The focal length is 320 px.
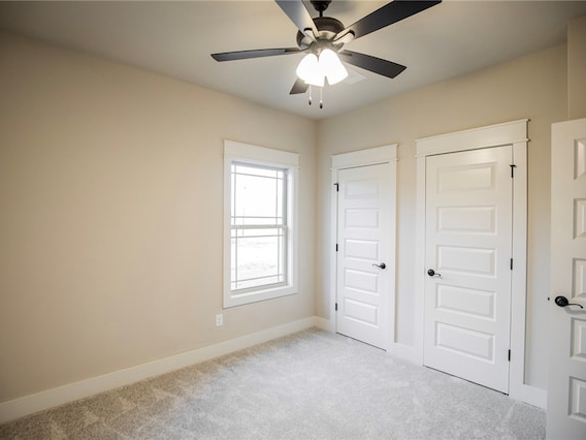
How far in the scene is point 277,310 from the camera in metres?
3.86

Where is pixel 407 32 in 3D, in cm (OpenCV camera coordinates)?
(79, -131, 223)

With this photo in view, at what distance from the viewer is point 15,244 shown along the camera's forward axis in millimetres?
2243

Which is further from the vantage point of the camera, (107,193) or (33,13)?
(107,193)

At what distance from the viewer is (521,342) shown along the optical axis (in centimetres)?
261

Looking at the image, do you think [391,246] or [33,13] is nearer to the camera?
[33,13]

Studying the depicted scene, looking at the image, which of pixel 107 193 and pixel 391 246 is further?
pixel 391 246

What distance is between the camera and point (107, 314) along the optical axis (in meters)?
2.64

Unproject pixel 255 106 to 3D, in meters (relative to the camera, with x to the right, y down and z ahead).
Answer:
(-0.43, -1.29, 3.61)

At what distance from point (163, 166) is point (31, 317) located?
1556mm

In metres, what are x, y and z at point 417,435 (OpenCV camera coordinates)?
(0.83, 1.45, 2.15)

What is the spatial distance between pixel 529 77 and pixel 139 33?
3.02 meters

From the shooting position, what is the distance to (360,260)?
3791 millimetres

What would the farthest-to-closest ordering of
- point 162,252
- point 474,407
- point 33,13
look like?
point 162,252
point 474,407
point 33,13

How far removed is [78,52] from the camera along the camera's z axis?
8.14 feet

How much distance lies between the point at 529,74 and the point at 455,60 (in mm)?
579

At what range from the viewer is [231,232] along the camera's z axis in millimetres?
3528

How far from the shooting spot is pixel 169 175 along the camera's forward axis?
2.99 meters

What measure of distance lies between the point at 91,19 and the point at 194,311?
2.52m

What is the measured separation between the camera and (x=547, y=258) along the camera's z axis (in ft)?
8.25

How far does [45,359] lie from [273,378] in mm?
1808

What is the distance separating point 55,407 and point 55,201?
156cm

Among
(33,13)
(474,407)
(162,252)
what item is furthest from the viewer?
(162,252)
